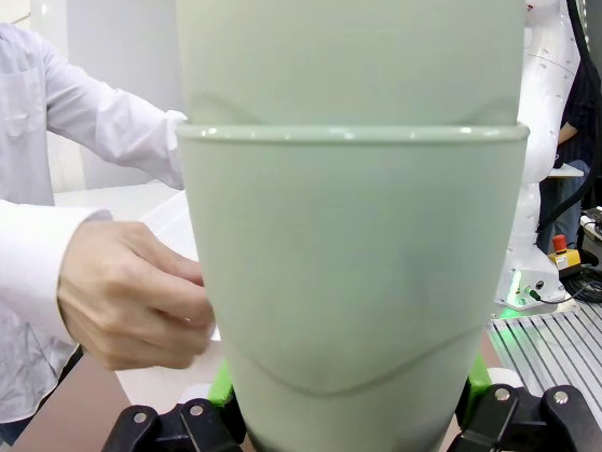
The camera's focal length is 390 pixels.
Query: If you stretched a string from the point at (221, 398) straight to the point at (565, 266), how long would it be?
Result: Approximately 1006 millimetres
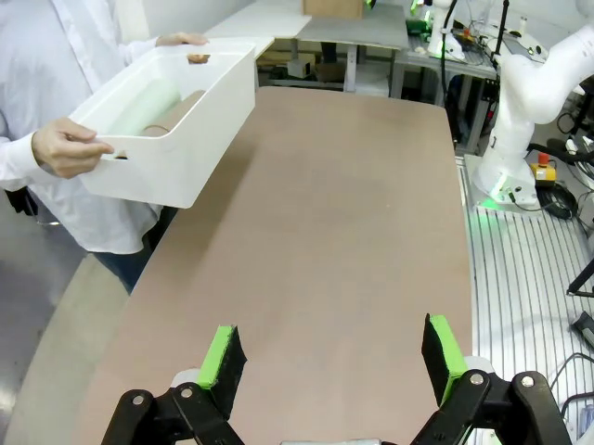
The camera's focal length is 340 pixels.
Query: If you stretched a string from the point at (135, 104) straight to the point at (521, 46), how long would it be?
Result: Approximately 2733 millimetres
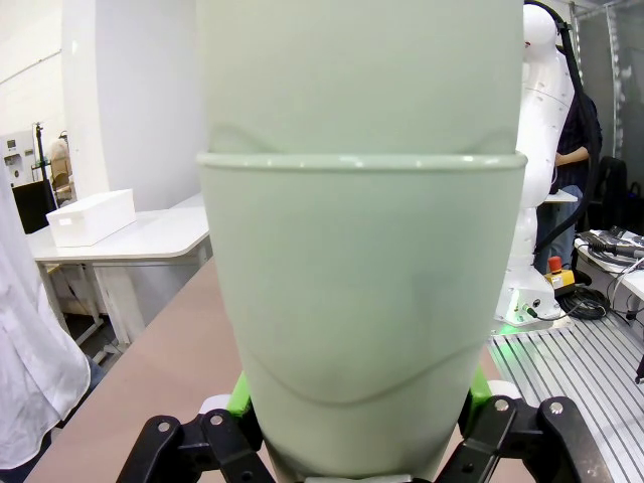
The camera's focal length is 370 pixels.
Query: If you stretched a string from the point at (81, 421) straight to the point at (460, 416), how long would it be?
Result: Approximately 516 millimetres
